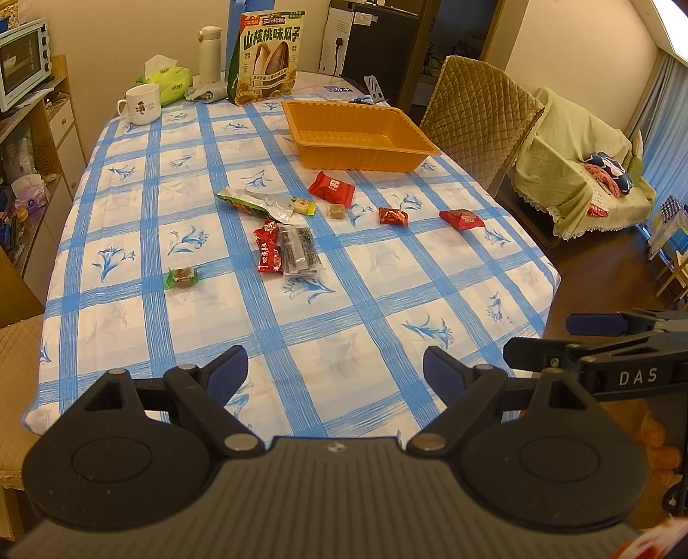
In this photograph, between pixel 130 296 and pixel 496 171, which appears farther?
pixel 496 171

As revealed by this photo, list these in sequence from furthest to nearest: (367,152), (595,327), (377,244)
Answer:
(367,152) > (377,244) > (595,327)

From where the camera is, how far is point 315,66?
1350 mm

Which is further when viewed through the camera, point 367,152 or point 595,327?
point 367,152

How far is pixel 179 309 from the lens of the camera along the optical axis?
32.8 centimetres

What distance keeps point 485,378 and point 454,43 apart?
500.4 cm

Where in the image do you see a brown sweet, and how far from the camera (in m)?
[336, 211], 0.463 m

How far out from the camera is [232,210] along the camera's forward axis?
1.458ft

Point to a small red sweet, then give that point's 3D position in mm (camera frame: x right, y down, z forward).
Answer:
(392,216), at (85, -83, 472)

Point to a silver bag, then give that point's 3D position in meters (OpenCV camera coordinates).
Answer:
(258, 204), at (-0.106, -0.093, 0.427)

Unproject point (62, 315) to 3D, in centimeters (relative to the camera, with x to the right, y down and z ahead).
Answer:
(-33.4, 5.4, 28.3)

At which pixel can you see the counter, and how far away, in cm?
(387,301), 38.7 cm

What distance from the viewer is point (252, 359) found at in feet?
1.009

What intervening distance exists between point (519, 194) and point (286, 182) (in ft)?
6.634

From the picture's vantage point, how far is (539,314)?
0.419m

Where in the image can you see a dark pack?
[300,250]

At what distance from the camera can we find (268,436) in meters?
0.261

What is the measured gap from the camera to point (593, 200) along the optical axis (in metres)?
1.678

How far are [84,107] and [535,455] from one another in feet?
5.736

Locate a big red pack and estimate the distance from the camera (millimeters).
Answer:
[331,188], 477 millimeters

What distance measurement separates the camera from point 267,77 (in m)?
0.696

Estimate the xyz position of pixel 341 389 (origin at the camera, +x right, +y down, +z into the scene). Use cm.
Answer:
(0.5, 11.6, 30.4)

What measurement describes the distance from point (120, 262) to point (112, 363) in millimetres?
146
